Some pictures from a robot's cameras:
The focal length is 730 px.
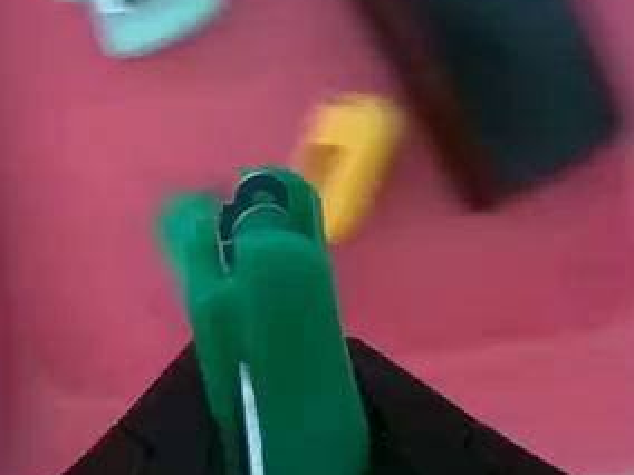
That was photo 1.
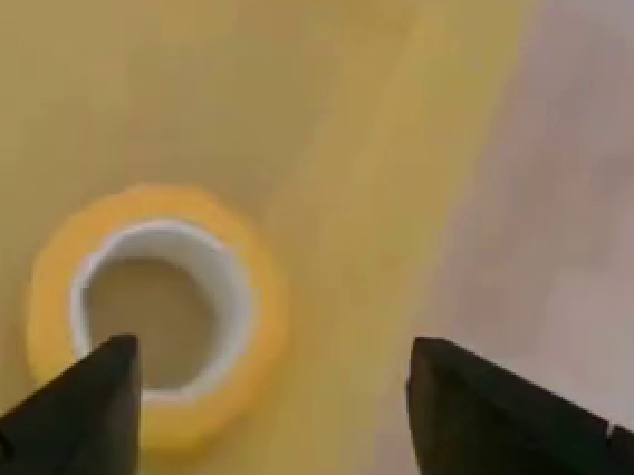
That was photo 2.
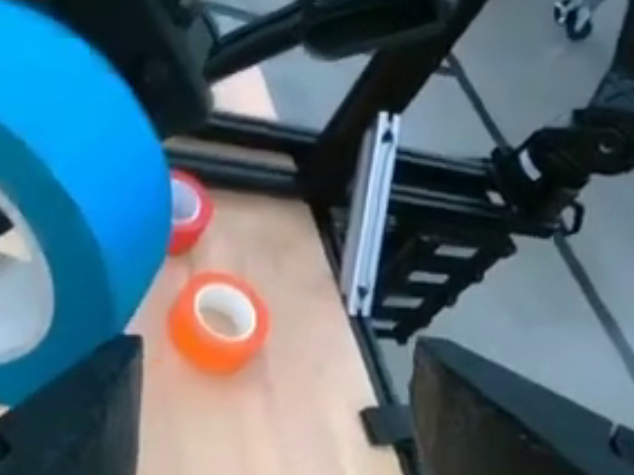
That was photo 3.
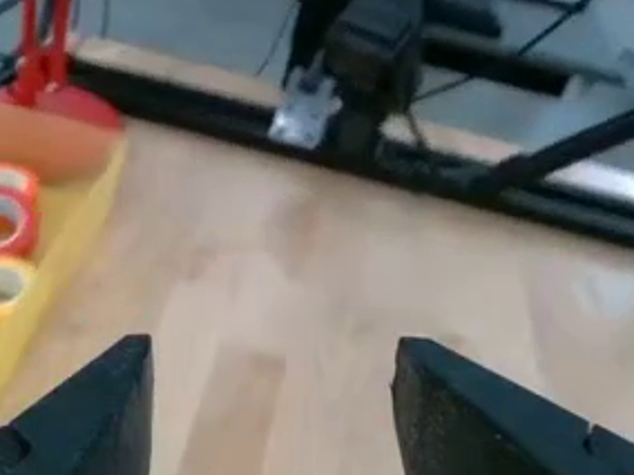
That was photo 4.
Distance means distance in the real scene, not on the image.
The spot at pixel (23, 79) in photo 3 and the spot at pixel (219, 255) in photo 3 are 42.8 centimetres apart.
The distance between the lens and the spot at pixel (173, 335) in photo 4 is 50.4 centimetres.
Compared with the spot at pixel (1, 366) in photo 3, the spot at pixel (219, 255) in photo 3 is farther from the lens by 40.6 centimetres.
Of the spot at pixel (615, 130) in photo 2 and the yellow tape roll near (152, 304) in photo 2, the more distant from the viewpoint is the spot at pixel (615, 130) in photo 2.
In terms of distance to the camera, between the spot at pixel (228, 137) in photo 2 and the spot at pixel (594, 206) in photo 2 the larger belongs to the spot at pixel (594, 206) in photo 2.
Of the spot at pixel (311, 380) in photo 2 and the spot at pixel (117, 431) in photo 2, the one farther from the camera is the spot at pixel (311, 380) in photo 2.
